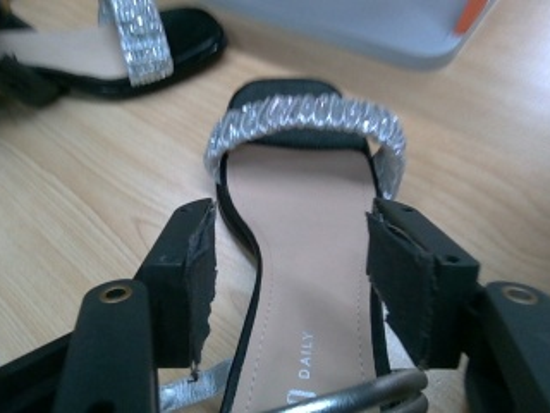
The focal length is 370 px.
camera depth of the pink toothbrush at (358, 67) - not in the image
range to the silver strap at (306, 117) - 6.7 inches
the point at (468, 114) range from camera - 9.0 inches
